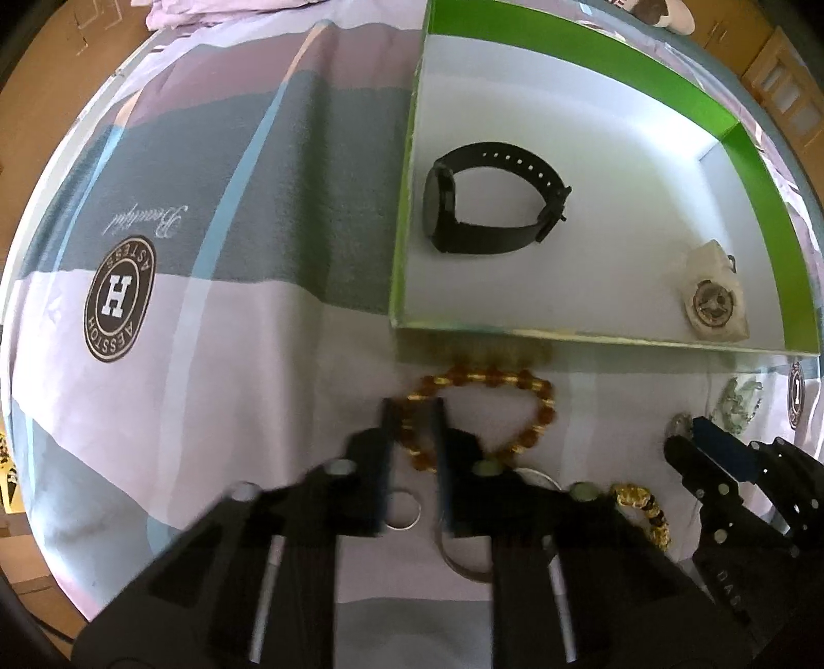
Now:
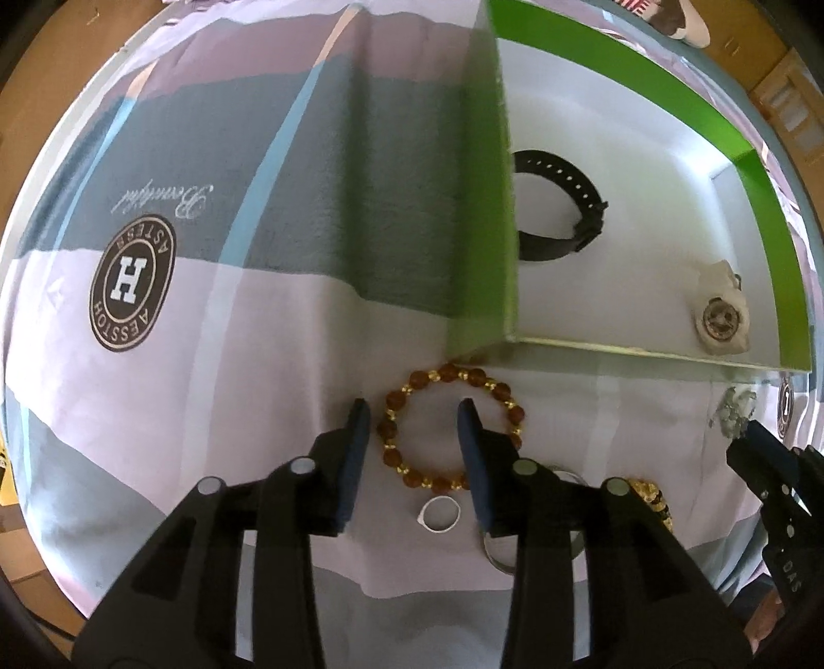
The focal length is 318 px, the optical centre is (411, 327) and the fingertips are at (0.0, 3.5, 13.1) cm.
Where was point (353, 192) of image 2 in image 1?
[309, 201]
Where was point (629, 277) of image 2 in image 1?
[605, 264]
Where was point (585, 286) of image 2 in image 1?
[553, 276]
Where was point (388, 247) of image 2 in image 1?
[343, 251]
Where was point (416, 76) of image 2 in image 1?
[377, 84]
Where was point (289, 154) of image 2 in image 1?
[255, 169]
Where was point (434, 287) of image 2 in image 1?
[385, 287]
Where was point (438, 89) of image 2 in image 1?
[397, 94]
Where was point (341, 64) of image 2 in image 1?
[303, 79]
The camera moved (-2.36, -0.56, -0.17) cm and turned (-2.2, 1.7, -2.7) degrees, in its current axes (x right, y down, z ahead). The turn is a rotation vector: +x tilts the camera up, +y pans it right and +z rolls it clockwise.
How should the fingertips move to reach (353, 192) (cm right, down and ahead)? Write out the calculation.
Match in image 1: (309, 201)
Lens distortion: too large to triangulate
Depth by eye ≈ 13.8 cm
Right of the camera ≈ -2.8 cm
Down from the camera ≈ -6.4 cm
Offset = (right, down, depth) - fingertips = (-2.8, -6.4, 13.8) - (0.0, 3.5, 13.1) = (-2.8, -9.9, 0.7) cm
Between the fingers? no
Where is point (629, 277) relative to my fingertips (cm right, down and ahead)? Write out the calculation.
Match in image 1: (605, 264)
Lens distortion: too large to triangulate
Depth by eye ≈ 14.7 cm
Right of the camera ≈ 12.3 cm
Down from the camera ≈ -2.8 cm
Offset = (right, down, depth) - fingertips = (12.3, -2.8, 14.7) - (0.0, 3.5, 13.1) = (12.3, -6.3, 1.6) cm
Between the fingers? no
